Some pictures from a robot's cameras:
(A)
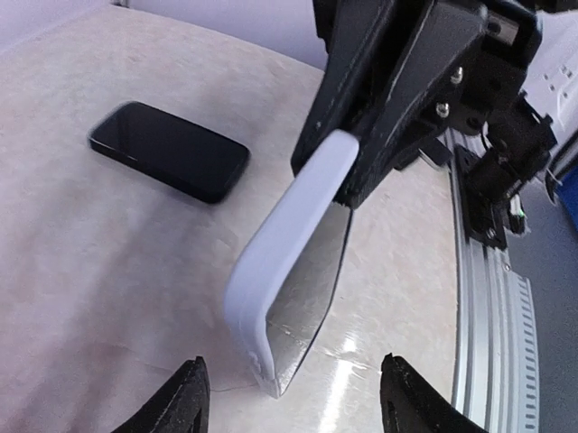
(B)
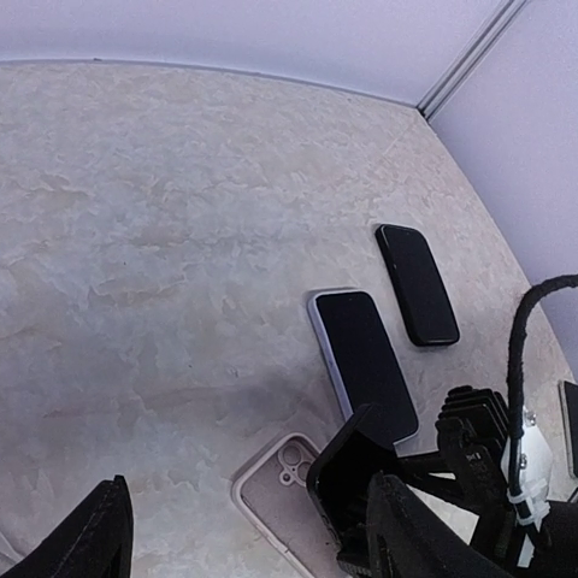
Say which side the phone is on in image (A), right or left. left
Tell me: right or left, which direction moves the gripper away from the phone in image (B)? left
